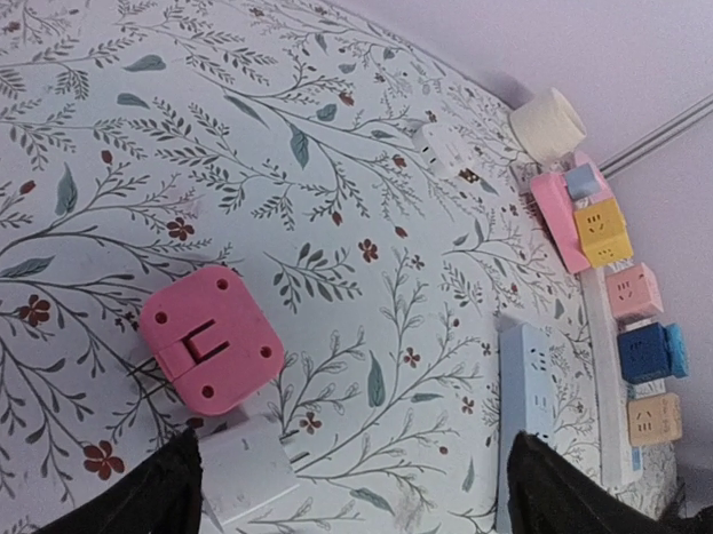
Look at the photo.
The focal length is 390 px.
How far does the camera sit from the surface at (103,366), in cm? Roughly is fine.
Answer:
15 centimeters.
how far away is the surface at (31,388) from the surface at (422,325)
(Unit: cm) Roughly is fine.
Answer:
24 centimeters.
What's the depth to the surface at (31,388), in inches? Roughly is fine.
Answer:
5 inches.
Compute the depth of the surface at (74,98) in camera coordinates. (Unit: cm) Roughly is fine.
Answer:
18 centimeters.
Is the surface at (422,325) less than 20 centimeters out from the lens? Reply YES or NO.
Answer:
NO.
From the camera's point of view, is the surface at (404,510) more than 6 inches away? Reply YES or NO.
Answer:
YES.
